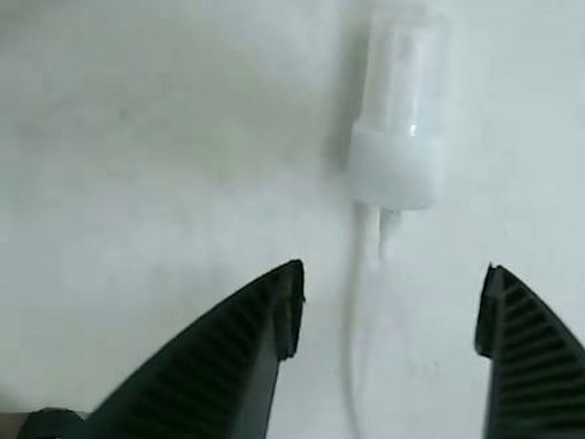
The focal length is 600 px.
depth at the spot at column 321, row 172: 6.3 in
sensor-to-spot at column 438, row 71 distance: 5.7 in
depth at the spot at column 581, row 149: 5.9 in
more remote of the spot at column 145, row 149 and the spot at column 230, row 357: The spot at column 145, row 149
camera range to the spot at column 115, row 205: 6.6 in
